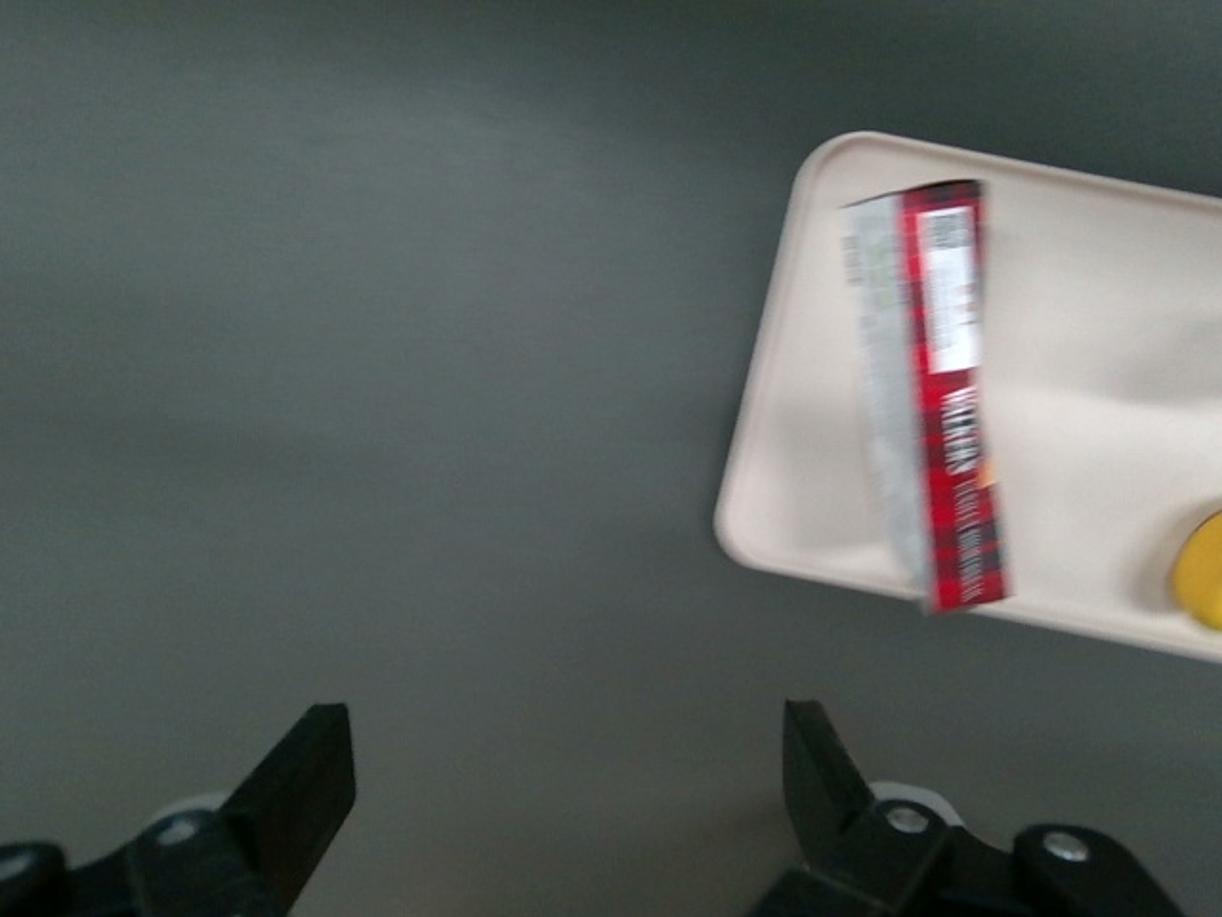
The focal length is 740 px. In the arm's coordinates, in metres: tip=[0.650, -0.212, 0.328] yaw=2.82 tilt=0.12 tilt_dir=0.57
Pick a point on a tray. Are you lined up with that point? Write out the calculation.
Tray: pixel (1100, 377)
Spot straight below the gripper: (631, 422)
Offset right in the picture ≈ 0.282 m
Offset up in the picture ≈ 0.027 m
Picture right, in the arm's axes = (cos(yaw), sin(yaw)) = (cos(2.82), sin(2.82)) = (-0.949, 0.316)
Picture up, in the arm's axes = (-sin(yaw), cos(yaw)) = (-0.316, -0.949)
Move = offset right × picture right + offset up × picture up = 0.282 × (-0.949, 0.316) + 0.027 × (-0.316, -0.949) = (-0.276, 0.063) m
Target = tip + move = (0.650, -0.212) + (-0.276, 0.063) = (0.374, -0.149) m
Length of the move = √((-0.276)² + 0.063²) = 0.283 m
Lined up (within 0.02 m)? 0.283 ≥ 0.02, so no
